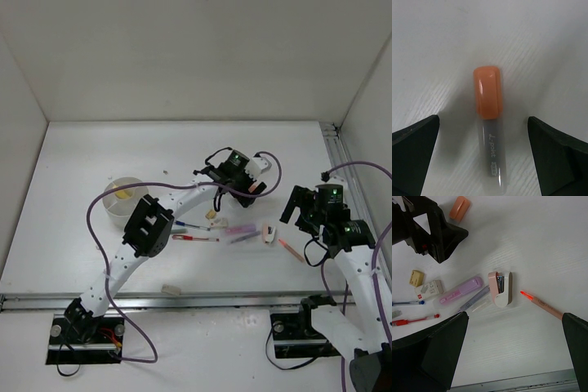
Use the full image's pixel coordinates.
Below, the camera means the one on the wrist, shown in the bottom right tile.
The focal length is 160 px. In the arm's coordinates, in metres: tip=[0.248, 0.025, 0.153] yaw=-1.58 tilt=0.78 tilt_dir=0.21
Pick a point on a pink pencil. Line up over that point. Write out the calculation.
Pink pencil: pixel (542, 304)
Where the gripper would land: (532, 297)
Error right in the image ≈ 0.016 m
Error up in the image ≈ -0.013 m
Image right, in the arm's axes = (cos(yaw), sin(yaw)) = (cos(-1.58), sin(-1.58)) = (-0.009, -1.000)
Image up, in the arm's axes = (-sin(yaw), cos(yaw)) = (1.000, -0.009)
Move = error right · image right + error up · image up = 0.016 · (-0.009, -1.000) + (-0.013) · (1.000, -0.009) = (-0.013, -0.016) m
Target = tip + move = (0.248, 0.025) + (-0.013, -0.016) = (0.235, 0.009) m
Length of the move = √((-0.013)² + (-0.016)²) = 0.021 m
Already lined up (within 0.02 m)? 0.021 ≥ 0.02, so no
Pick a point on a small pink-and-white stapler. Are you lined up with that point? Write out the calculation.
Small pink-and-white stapler: pixel (500, 289)
Where the gripper would land: (532, 297)
Error right in the image ≈ -0.057 m
Error up in the image ≈ 0.015 m
Image right, in the arm's axes = (cos(yaw), sin(yaw)) = (cos(-1.58), sin(-1.58)) = (-0.009, -1.000)
Image up, in the arm's axes = (-sin(yaw), cos(yaw)) = (1.000, -0.009)
Move = error right · image right + error up · image up = -0.057 · (-0.009, -1.000) + 0.015 · (1.000, -0.009) = (0.016, 0.057) m
Target = tip + move = (0.248, 0.025) + (0.016, 0.057) = (0.264, 0.082) m
Length of the move = √(0.016² + 0.057²) = 0.059 m
Lined up (within 0.02 m)? 0.059 ≥ 0.02, so no
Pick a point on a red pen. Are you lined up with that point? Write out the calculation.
Red pen: pixel (411, 320)
Where the gripper would land: (532, 297)
Error right in the image ≈ -0.279 m
Error up in the image ≈ -0.060 m
Image right, in the arm's axes = (cos(yaw), sin(yaw)) = (cos(-1.58), sin(-1.58)) = (-0.009, -1.000)
Image up, in the arm's axes = (-sin(yaw), cos(yaw)) = (1.000, -0.009)
Move = error right · image right + error up · image up = -0.279 · (-0.009, -1.000) + (-0.060) · (1.000, -0.009) = (-0.057, 0.280) m
Target = tip + move = (0.248, 0.025) + (-0.057, 0.280) = (0.191, 0.305) m
Length of the move = √((-0.057)² + 0.280²) = 0.286 m
Lined up (within 0.02 m)? 0.286 ≥ 0.02, so no
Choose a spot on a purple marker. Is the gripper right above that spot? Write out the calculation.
Purple marker: pixel (460, 293)
Where the gripper would land: (532, 297)
Error right in the image ≈ -0.141 m
Error up in the image ≈ 0.007 m
Image right, in the arm's axes = (cos(yaw), sin(yaw)) = (cos(-1.58), sin(-1.58)) = (-0.009, -1.000)
Image up, in the arm's axes = (-sin(yaw), cos(yaw)) = (1.000, -0.009)
Move = error right · image right + error up · image up = -0.141 · (-0.009, -1.000) + 0.007 · (1.000, -0.009) = (0.008, 0.141) m
Target = tip + move = (0.248, 0.025) + (0.008, 0.141) = (0.256, 0.166) m
Length of the move = √(0.008² + 0.141²) = 0.141 m
Lined up (within 0.02 m)? 0.141 ≥ 0.02, so no
